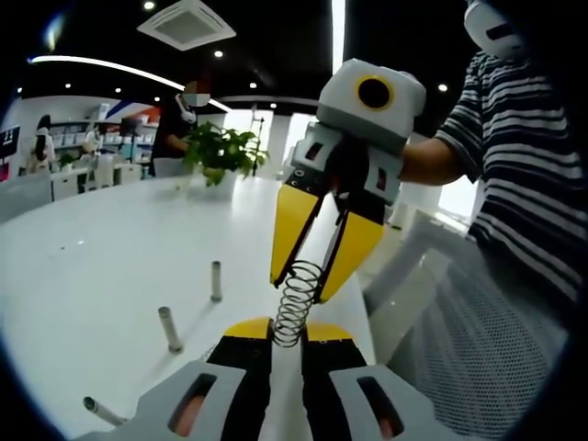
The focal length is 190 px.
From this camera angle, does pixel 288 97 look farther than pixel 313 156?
Yes

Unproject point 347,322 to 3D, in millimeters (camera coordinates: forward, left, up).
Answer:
(237, -78, -129)

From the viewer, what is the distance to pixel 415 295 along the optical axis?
0.24 m

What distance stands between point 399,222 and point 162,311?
15.350 ft

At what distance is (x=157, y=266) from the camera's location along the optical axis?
0.27 m

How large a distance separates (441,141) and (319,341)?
0.39 meters

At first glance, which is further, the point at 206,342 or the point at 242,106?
the point at 242,106

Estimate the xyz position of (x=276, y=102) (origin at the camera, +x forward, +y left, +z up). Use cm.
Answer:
(429.4, 38.2, 325.6)

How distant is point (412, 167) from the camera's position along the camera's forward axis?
0.24 m

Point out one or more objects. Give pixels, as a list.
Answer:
- steel coil spring [296, 303]
- striped shirt [524, 165]

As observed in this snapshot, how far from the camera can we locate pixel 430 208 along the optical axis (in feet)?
11.50

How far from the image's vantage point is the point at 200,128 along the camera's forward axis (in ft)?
2.27

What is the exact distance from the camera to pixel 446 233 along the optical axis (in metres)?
0.22

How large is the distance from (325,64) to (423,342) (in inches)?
152.76

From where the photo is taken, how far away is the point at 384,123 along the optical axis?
117 millimetres

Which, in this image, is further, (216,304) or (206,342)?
(216,304)

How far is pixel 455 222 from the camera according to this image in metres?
2.93

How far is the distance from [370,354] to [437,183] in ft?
0.98
